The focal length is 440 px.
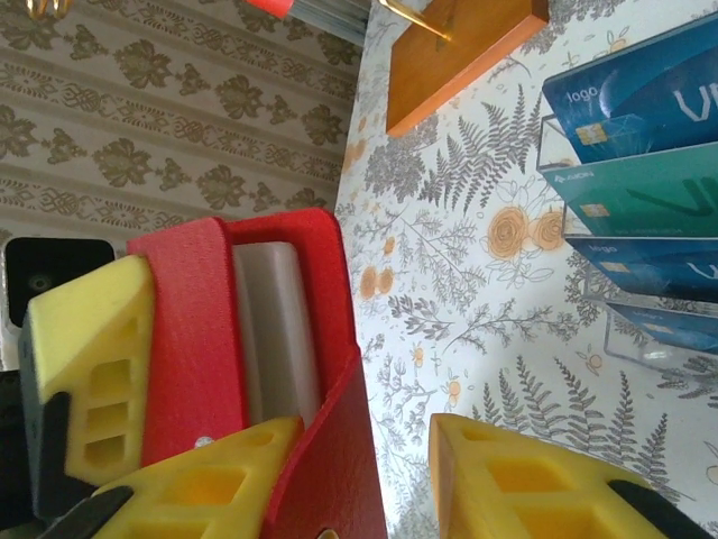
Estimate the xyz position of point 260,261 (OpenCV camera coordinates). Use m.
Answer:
(-0.021, -0.002, 0.093)

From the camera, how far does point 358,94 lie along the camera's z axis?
2.123 ft

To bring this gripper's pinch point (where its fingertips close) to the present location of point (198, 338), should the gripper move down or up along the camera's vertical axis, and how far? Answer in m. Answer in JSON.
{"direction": "up", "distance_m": 0.020}

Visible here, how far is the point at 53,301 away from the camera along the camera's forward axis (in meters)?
0.120

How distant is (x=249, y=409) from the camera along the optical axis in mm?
89

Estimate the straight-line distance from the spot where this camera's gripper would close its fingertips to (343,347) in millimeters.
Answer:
19

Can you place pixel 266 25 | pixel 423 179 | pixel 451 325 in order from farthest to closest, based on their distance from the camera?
pixel 266 25, pixel 423 179, pixel 451 325

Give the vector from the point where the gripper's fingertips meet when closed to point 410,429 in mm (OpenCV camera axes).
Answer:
(42, 109, 302)

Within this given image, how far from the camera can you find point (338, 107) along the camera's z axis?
2.422 feet

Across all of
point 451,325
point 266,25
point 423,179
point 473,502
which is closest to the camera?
point 473,502

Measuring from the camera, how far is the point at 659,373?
0.715ft

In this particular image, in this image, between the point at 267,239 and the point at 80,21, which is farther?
the point at 80,21

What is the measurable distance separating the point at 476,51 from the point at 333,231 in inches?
13.77

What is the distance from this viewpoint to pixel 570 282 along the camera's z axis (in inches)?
10.76

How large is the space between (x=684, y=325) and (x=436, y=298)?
227 mm

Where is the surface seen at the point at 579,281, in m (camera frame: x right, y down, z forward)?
(0.133, 0.007, 0.268)

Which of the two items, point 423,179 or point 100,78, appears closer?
point 423,179

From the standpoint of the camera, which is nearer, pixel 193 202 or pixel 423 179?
pixel 423 179

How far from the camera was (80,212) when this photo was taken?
0.578m

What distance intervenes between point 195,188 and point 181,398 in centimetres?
59.2

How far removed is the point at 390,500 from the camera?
40.1 centimetres

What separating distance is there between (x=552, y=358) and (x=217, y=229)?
246 mm

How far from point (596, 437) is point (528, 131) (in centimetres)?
21.4

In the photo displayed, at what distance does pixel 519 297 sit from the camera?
308 millimetres

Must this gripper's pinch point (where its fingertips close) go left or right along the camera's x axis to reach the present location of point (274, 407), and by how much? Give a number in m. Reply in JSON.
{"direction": "left", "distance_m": 0.020}

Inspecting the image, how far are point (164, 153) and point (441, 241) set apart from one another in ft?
1.447

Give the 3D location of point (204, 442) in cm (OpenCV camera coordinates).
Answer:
(-3.5, 3.9, 9.8)
